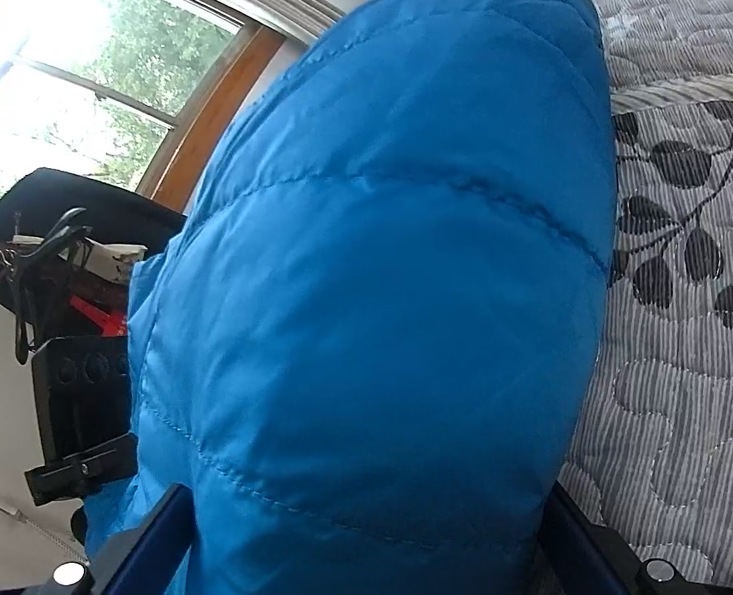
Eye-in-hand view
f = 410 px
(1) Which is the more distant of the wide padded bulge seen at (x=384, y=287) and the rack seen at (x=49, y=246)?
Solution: The rack is the more distant one.
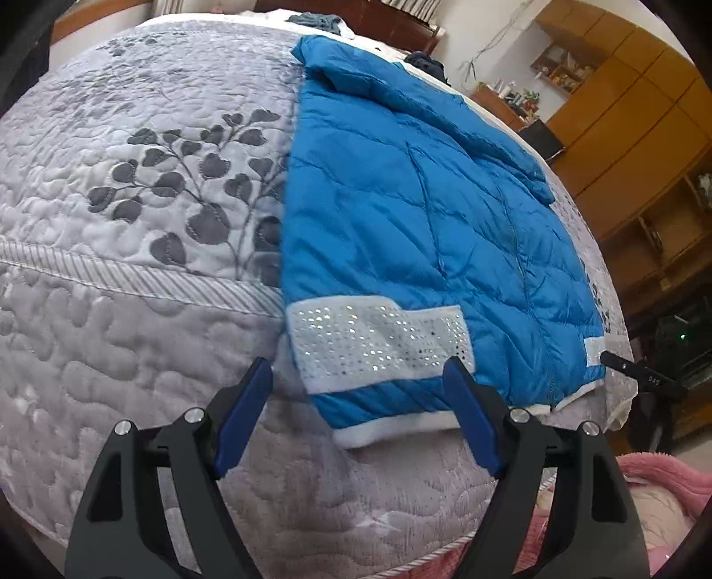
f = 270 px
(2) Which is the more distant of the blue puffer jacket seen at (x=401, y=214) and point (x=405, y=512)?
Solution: The blue puffer jacket seen at (x=401, y=214) is the more distant one.
